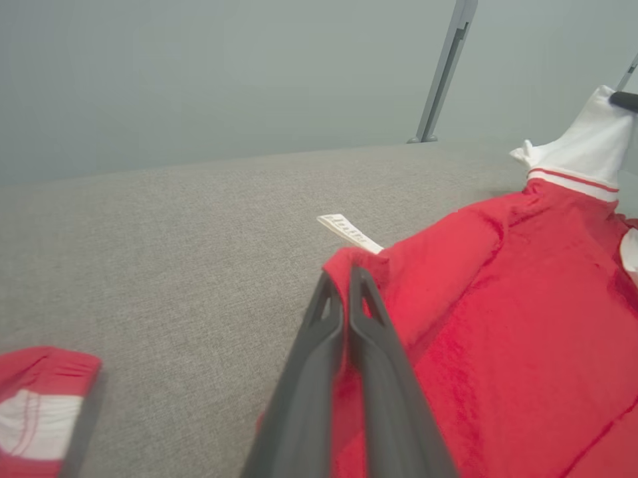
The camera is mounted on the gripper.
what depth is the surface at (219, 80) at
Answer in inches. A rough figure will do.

22 inches

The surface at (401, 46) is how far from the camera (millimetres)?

662 millimetres

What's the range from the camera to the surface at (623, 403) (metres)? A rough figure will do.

0.17 metres

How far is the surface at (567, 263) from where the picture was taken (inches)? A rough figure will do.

10 inches

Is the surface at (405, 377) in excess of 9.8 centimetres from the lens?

Nope

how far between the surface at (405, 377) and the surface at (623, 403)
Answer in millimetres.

193 millimetres

